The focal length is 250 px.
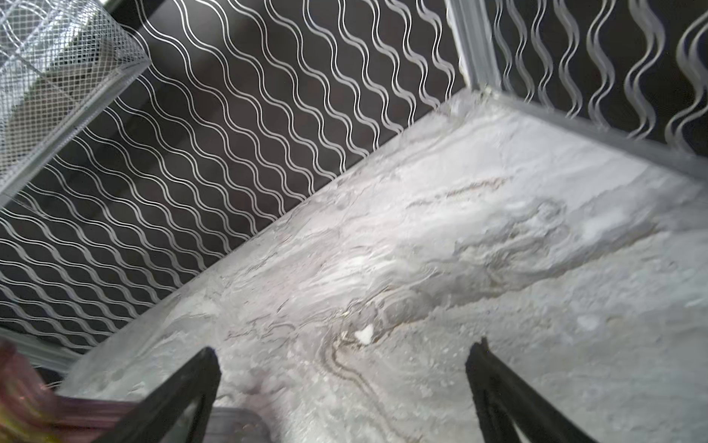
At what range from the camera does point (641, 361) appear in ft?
0.538

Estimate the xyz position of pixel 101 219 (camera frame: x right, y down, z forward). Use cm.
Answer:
(-52.5, -0.4, 50.1)

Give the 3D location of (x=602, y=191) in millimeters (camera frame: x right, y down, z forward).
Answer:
(219, -25, 233)

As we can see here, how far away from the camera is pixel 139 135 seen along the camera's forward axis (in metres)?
0.433

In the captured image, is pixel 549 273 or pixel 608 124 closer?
pixel 549 273

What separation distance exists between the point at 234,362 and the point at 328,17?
501 millimetres

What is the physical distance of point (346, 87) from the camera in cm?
45.5

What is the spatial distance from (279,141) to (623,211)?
474 millimetres

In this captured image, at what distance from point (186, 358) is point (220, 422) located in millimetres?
255

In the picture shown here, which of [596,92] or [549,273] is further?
[596,92]

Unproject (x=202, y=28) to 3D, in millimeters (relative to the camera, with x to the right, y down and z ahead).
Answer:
(-232, -277, 370)

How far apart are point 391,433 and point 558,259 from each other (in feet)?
0.622

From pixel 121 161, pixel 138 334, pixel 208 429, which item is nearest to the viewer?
pixel 208 429

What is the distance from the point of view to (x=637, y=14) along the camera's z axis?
0.758 feet

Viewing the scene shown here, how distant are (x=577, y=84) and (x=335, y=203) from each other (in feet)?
1.186

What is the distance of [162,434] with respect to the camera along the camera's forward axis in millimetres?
65

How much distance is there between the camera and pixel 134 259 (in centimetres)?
56.3

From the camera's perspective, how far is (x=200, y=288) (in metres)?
0.521

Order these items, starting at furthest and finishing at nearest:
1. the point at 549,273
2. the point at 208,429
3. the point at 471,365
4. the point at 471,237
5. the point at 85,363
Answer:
the point at 85,363 → the point at 471,237 → the point at 549,273 → the point at 208,429 → the point at 471,365

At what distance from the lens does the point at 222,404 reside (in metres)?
0.306

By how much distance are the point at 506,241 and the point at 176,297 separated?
640 millimetres

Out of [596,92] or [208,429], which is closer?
[208,429]

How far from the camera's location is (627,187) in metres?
0.225
